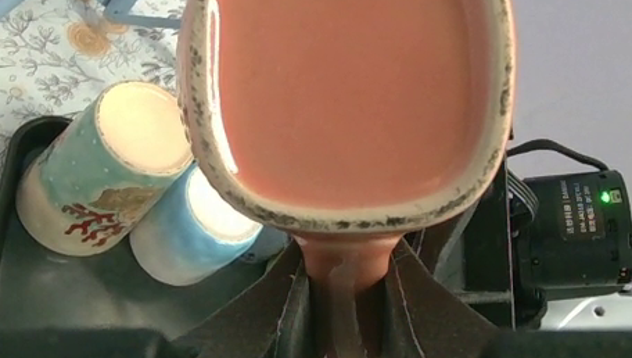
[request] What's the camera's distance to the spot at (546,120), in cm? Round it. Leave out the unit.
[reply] 73
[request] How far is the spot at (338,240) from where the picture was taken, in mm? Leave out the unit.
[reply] 98
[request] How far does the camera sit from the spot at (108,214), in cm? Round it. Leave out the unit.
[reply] 44
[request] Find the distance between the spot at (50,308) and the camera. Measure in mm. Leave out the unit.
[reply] 461
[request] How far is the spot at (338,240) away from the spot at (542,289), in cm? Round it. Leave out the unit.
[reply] 22
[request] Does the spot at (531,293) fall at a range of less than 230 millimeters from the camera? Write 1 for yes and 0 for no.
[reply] 0
